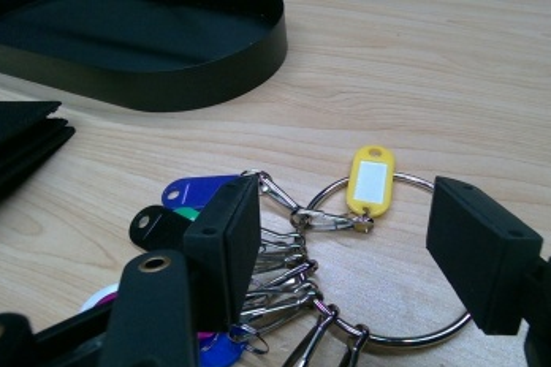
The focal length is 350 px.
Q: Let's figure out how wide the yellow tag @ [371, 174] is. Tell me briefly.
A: The yellow tag @ [371, 174] is approximately 0.8 in in width.
